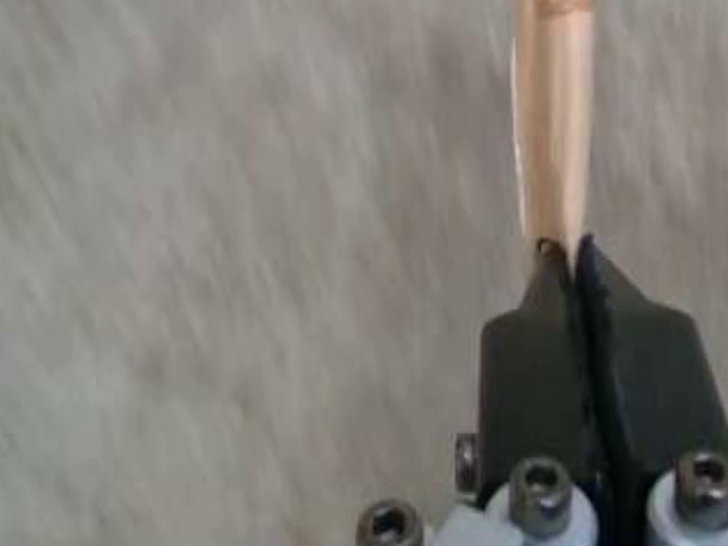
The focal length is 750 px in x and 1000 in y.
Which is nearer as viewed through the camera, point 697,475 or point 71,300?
point 697,475

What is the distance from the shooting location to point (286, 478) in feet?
0.632

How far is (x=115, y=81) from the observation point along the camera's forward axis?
0.741ft

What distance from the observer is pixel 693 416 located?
98 millimetres

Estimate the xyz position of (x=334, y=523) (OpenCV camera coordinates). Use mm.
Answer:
(-6, 46, 187)

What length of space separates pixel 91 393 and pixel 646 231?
14.8 centimetres

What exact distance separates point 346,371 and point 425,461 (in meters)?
0.027

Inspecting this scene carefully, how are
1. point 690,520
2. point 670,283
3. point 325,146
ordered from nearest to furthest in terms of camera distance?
point 690,520 → point 670,283 → point 325,146

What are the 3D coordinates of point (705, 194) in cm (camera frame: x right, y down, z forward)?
(8.7, -1.5, 17.9)

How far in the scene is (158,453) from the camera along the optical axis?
8.02 inches

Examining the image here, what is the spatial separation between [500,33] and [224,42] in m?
0.077

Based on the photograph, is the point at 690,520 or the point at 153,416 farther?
the point at 153,416

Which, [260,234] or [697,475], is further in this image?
[260,234]

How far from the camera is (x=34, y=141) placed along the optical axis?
0.227 metres

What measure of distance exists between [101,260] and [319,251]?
0.060 m

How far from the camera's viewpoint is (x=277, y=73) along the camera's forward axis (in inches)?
8.49

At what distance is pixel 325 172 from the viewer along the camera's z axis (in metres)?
0.207

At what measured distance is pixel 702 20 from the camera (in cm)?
18.7

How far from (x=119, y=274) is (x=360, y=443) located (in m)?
0.076

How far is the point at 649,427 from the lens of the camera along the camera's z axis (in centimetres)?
9.8

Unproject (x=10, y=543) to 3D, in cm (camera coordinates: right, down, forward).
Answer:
(-8.7, 5.2, 20.8)

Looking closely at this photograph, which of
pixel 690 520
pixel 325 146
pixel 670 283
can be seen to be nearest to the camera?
pixel 690 520

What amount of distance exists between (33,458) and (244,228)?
0.070 metres
